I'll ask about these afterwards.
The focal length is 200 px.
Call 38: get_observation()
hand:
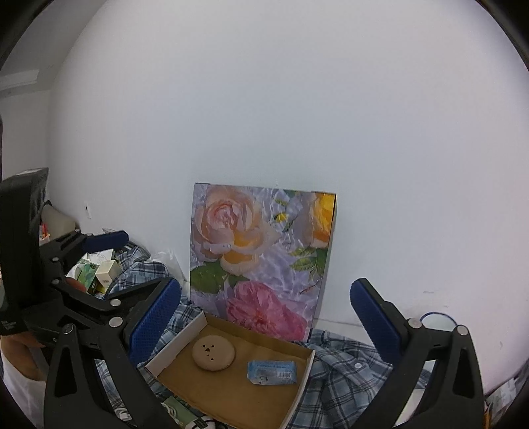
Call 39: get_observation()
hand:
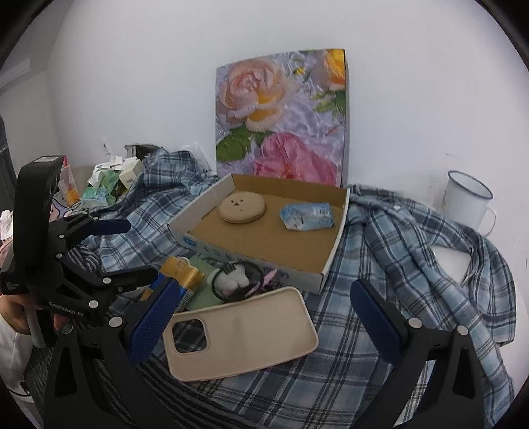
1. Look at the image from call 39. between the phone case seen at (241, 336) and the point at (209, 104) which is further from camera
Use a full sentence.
Depth comparison of the phone case seen at (241, 336) and the point at (209, 104): the farther is the point at (209, 104).
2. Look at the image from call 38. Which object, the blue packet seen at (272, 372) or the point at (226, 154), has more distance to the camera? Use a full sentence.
Between the blue packet seen at (272, 372) and the point at (226, 154), the greater distance from the camera belongs to the point at (226, 154).
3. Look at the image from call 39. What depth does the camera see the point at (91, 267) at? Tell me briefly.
The depth of the point at (91, 267) is 24.7 cm.
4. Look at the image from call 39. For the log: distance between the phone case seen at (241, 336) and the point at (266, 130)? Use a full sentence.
The vector from the phone case seen at (241, 336) to the point at (266, 130) has a length of 36.6 cm.
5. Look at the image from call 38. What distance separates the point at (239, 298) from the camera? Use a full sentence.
From the lens, the point at (239, 298) is about 39.7 cm away.
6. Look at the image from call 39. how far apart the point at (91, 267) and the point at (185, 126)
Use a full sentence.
The distance separating the point at (91, 267) and the point at (185, 126) is roughly 46.6 cm.
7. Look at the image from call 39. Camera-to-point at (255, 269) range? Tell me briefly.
The point at (255, 269) is at a depth of 22.1 cm.
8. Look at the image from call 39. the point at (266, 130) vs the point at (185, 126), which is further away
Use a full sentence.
Between the point at (185, 126) and the point at (266, 130), the one that lies farther from the camera is the point at (185, 126).
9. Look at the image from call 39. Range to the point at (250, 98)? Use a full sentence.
The distance from the camera to the point at (250, 98) is 37.5 cm.
